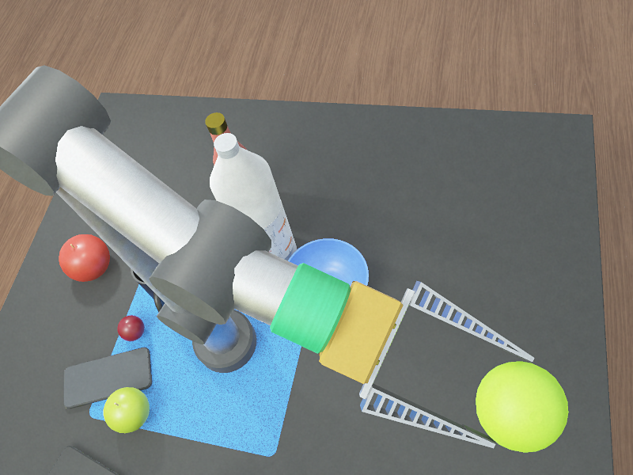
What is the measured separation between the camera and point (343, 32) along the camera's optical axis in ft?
6.977

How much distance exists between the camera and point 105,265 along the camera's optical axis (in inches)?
39.88

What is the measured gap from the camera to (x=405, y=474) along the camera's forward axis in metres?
0.816

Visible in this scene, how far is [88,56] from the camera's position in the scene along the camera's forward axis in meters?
2.247

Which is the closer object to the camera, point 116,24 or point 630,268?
point 630,268

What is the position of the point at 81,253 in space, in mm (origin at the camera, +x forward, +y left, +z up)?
(982, 397, -27)

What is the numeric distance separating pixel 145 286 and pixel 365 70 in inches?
53.84

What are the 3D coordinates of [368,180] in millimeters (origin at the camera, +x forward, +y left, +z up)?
(1067, -95, 104)

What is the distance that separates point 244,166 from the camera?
0.773 meters

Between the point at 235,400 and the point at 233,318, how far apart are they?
0.127 metres

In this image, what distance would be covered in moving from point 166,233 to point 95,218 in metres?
0.125

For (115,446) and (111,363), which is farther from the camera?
(111,363)

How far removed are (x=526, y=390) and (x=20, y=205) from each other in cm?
187.0

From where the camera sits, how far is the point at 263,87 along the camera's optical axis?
2.044 metres

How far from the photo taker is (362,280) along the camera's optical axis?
0.942 m

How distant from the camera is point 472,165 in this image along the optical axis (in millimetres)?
1053

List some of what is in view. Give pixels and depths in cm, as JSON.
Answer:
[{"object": "phone", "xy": [106, 377], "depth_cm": 93.7}, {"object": "bottle", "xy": [251, 191], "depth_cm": 79.0}, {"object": "ball", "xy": [130, 328], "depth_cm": 93.9}]

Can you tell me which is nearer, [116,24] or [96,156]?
[96,156]
